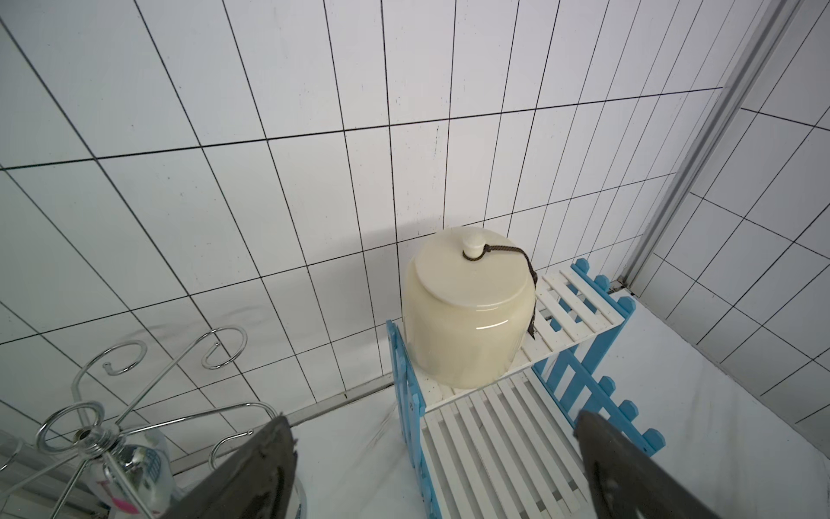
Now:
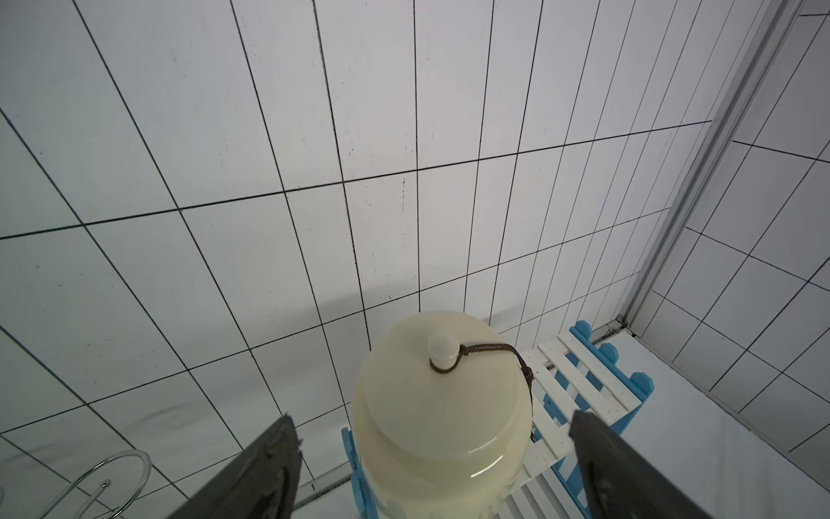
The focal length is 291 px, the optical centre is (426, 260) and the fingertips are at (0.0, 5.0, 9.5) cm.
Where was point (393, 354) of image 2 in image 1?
[436, 248]
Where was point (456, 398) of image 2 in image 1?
[481, 275]
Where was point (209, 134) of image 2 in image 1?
[293, 78]
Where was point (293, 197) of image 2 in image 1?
[350, 136]
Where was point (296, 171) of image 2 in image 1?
[354, 114]
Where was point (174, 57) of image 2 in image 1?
[275, 13]
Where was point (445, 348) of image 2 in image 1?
[474, 242]
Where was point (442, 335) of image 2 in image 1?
[472, 234]
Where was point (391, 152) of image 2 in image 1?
[429, 102]
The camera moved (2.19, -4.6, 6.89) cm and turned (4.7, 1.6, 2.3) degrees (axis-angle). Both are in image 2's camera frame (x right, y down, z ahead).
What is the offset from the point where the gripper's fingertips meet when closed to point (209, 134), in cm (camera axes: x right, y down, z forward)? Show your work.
Match in image 1: (293, 78)
Lens distortion: small
Corrected for the turn = (293, 78) rotated by (-4.7, -1.6, -2.3) degrees = (283, 113)
Disparity in x = 283 - 209 = 74 px
Pixels from centre = 283 - 426 = -143 px
Depth = (focal length · move right - pixels from centre · move ahead) / disparity = (291 · 2.19 - (-143) · 6.89) / 74 = (637.29 - (-985.27)) / 74 = 1622.56 / 74 = 21.9 cm
Right of the camera ≈ -16.5 cm
Down from the camera ≈ -8.9 cm
Offset = (right, down, depth) - fingertips = (-16.5, -8.9, 21.9) - (0.0, 5.0, 9.5) = (-16.5, -13.9, 12.4) cm
Would closing now pinch that exact spot? no
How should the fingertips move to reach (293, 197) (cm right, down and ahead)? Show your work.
Match in image 1: (350, 136)
Lens distortion: small
Corrected for the turn = (350, 136) rotated by (-4.7, -1.6, -2.3) degrees = (339, 166)
Disparity in x = 339 - 293 = 46 px
Pixels from centre = 339 - 426 = -87 px
Depth = (focal length · move right - pixels from centre · move ahead) / disparity = (291 · 2.19 - (-87) · 6.89) / 46 = (637.29 - (-599.43)) / 46 = 1236.72 / 46 = 26.9 cm
Right of the camera ≈ -12.4 cm
Down from the camera ≈ -5.5 cm
Offset = (right, down, depth) - fingertips = (-12.4, -5.5, 26.9) - (0.0, 5.0, 9.5) = (-12.4, -10.5, 17.4) cm
Would closing now pinch that exact spot? no
